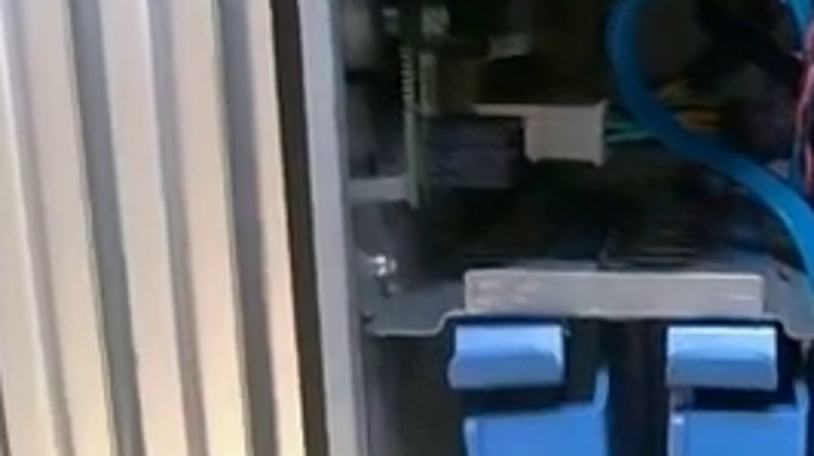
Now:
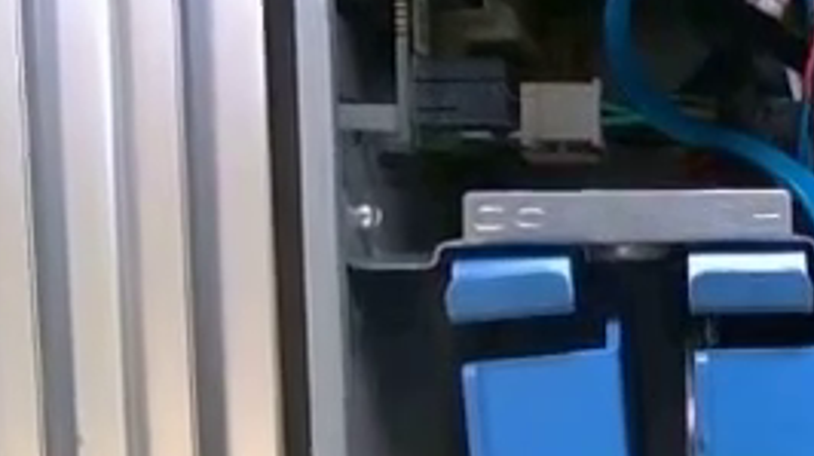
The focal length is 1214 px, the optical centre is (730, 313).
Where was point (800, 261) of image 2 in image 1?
[769, 337]
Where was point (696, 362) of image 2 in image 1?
[673, 422]
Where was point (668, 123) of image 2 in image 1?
[670, 137]
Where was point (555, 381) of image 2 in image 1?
[547, 434]
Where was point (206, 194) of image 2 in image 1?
[243, 136]
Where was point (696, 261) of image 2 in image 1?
[675, 333]
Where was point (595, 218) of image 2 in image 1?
[584, 295]
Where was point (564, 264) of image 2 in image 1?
[556, 335]
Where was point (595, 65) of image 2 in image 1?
[601, 79]
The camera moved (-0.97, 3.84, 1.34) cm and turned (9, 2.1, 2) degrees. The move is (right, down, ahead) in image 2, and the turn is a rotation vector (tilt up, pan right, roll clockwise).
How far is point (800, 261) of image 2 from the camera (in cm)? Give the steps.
Match in image 1: (769, 337)
Lens distortion: small
Corrected for the turn = (769, 337) rotated by (-9, -2.1, -2) degrees = (729, 529)
Parallax in y = 529 − 261 = 268 px
Pixels from centre = 529 − 313 = 216 px
Depth = (focal length × move down − pixels from centre × move ahead) ÷ parallax = (1214 × 3.84 − 216 × 1.34) ÷ 268 = (4661.76 − 289.44) ÷ 268 = 4372.32 ÷ 268 = 16.3 cm
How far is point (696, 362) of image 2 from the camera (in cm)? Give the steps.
Match in image 1: (673, 422)
Lens distortion: small
Corrected for the turn = (673, 422) rotated by (-9, -2.1, -2) degrees = (633, 622)
Parallax in y = 622 − 362 = 260 px
Pixels from centre = 622 − 313 = 309 px
Depth = (focal length × move down − pixels from centre × move ahead) ÷ parallax = (1214 × 3.84 − 309 × 1.34) ÷ 260 = (4661.76 − 414.06) ÷ 260 = 4247.7 ÷ 260 = 16.3 cm
